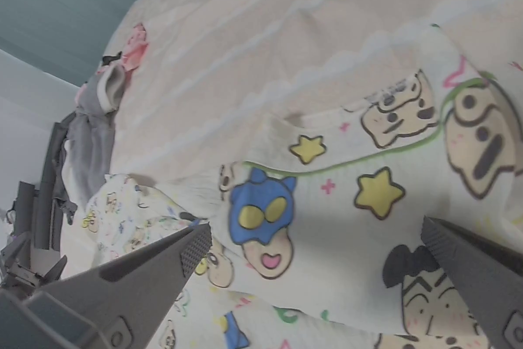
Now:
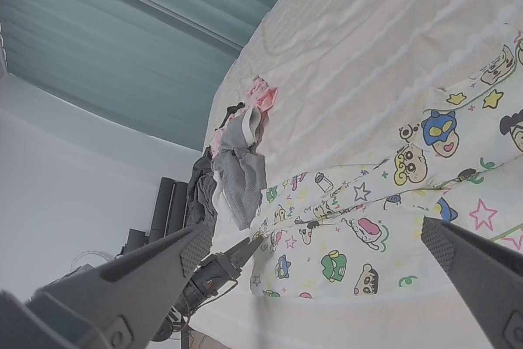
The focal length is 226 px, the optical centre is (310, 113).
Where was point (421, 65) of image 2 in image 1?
[283, 61]
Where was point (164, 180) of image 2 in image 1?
[56, 126]
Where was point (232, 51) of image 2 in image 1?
out of view
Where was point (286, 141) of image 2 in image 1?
[133, 119]
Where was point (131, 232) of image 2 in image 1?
[21, 185]
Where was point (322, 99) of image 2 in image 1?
[171, 74]
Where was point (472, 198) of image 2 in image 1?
[274, 334]
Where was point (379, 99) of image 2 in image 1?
[219, 98]
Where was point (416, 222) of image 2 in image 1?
[215, 308]
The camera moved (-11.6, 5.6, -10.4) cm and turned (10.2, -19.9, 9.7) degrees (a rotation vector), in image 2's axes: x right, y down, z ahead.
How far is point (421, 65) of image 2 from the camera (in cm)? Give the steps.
In image 1: (283, 61)
Lens distortion: too large to triangulate
Estimated depth ≈ 29.3 cm
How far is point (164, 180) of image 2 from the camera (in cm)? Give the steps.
In image 1: (56, 126)
Lens distortion: too large to triangulate
Estimated depth ≈ 221.7 cm
